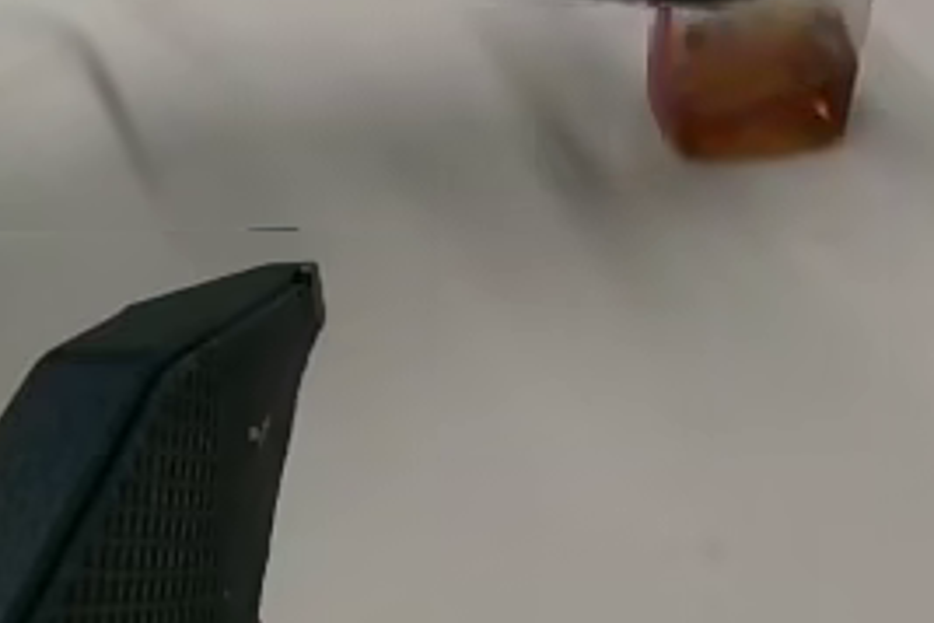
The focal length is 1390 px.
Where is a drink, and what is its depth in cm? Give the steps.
Position in the image: (746, 85)
Opposite edges: (651, 93), (856, 73)
Size in pixels = sqrt((856 - 651)^2 + (93 - 73)^2) = 206 px
True size ≈ 5.7 cm
Distance from the camera = focal length * true size / size in pixels = 1390 * 5.7 / 206 = 38.5 cm
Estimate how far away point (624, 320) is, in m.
0.338
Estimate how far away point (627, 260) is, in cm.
35.6
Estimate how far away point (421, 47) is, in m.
0.430
